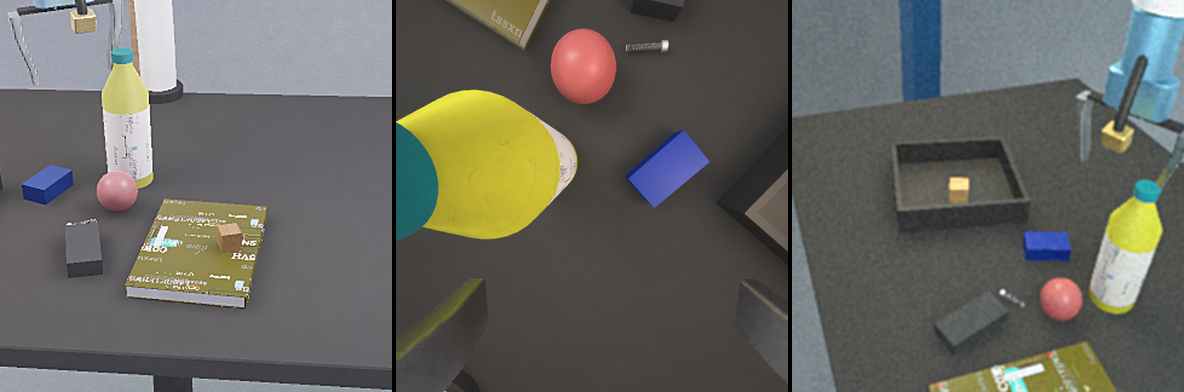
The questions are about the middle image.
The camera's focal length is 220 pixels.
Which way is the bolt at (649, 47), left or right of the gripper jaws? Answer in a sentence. To grasp the bolt at (649, 47), the jaws have to slide right.
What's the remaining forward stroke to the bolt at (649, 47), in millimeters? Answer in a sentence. For the fingertips to be even with the bolt at (649, 47), the arm must advance 146 mm.
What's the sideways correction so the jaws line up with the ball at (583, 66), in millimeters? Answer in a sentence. I need to move sideways to line up with the ball at (583, 66), and the move is 15 mm left.
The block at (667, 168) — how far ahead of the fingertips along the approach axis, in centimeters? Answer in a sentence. The forward offset of the block at (667, 168) from the gripper's fingertips along the gripper's pointing direction is 12.8 cm.
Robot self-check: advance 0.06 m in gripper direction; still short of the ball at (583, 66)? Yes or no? Yes.
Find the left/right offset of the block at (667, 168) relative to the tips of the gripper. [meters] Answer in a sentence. The left/right displacement of the block at (667, 168) relative to the tool tip is 0.064 m right.
